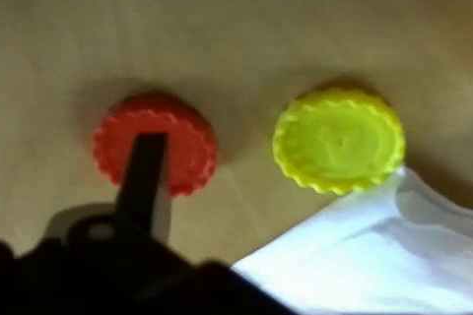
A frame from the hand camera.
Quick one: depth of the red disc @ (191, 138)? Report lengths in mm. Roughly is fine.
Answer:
182 mm.
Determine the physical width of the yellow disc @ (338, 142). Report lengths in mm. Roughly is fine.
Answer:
32 mm.
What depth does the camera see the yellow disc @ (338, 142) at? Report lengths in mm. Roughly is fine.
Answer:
179 mm.
